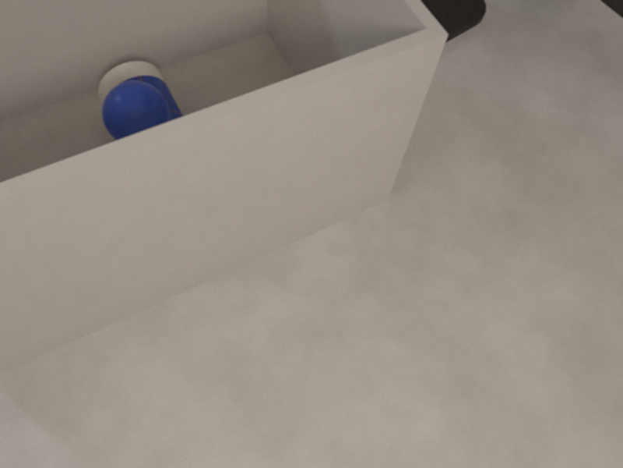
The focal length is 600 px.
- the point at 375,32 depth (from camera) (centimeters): 36.2
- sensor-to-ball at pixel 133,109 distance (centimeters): 37.4
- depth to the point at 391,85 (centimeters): 32.7
